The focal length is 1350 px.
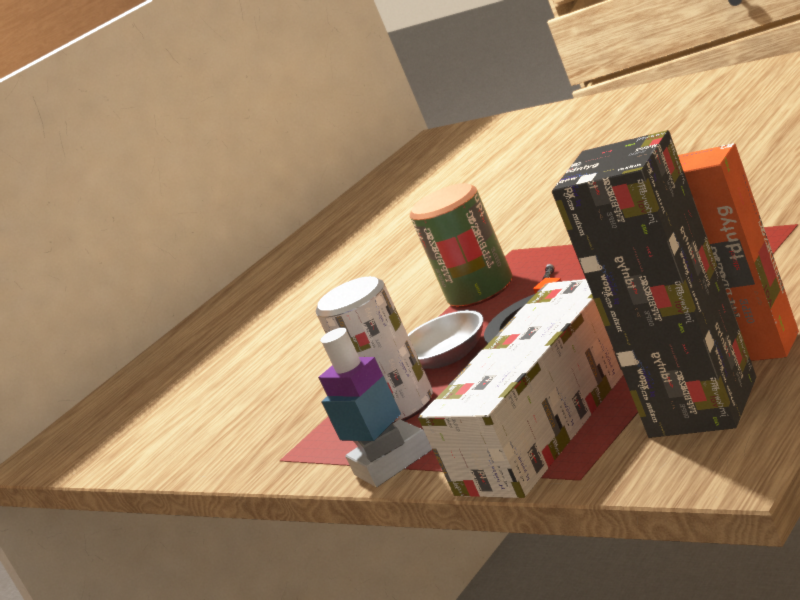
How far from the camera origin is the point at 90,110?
166.0 centimetres

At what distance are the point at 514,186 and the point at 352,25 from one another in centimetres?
48.6

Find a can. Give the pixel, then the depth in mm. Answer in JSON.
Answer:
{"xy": [461, 245], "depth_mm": 1351}

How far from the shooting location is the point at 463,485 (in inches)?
40.63

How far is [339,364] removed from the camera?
109.5 centimetres

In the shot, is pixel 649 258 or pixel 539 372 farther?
pixel 539 372

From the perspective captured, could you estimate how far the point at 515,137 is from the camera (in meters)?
1.879

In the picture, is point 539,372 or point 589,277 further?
point 539,372

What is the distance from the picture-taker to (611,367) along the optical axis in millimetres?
1099

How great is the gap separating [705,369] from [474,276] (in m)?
0.437

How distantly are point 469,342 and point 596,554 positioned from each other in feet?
2.998

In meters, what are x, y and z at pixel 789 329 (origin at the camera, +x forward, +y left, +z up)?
(1.042, -0.301, -0.023)

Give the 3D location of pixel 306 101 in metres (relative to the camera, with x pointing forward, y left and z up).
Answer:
(1.940, 0.135, 0.286)

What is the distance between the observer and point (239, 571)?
1783 millimetres

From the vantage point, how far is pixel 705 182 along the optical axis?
98.7 centimetres

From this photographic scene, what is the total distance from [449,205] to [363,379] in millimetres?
305

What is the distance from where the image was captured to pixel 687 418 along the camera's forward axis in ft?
3.228
